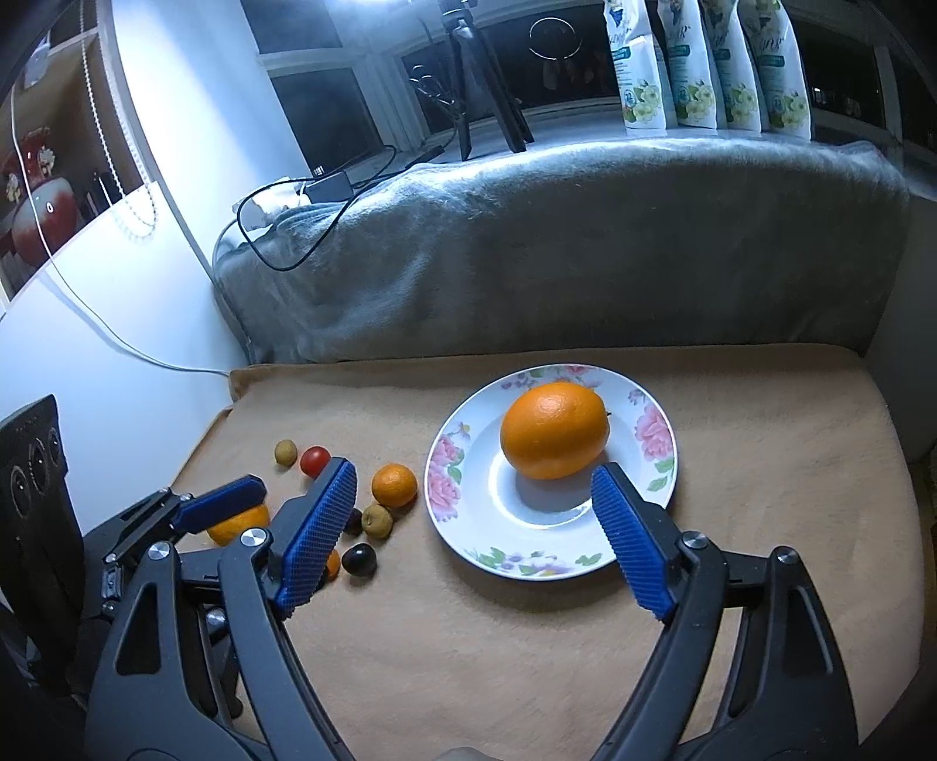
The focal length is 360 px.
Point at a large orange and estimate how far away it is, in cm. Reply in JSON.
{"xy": [554, 429], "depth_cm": 21.5}
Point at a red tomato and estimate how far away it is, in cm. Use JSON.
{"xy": [314, 460], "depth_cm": 31.9}
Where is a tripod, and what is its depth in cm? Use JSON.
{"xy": [515, 130], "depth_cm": 29.2}
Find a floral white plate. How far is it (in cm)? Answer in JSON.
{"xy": [519, 527], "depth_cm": 23.0}
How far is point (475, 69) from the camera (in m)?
0.264
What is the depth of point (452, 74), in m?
0.276
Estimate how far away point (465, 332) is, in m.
0.334
